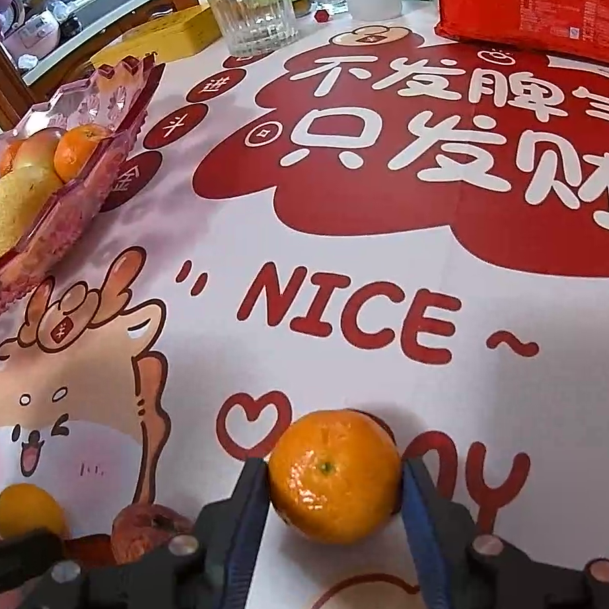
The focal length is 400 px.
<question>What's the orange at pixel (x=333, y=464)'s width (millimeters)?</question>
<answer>Approximately 37 millimeters.</answer>
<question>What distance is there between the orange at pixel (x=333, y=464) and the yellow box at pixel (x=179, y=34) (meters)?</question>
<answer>Approximately 0.501 meters.</answer>
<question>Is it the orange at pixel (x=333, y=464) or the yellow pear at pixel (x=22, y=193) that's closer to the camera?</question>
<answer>The orange.</answer>
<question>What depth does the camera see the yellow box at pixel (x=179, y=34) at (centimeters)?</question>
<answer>Approximately 32.9 centimeters.</answer>
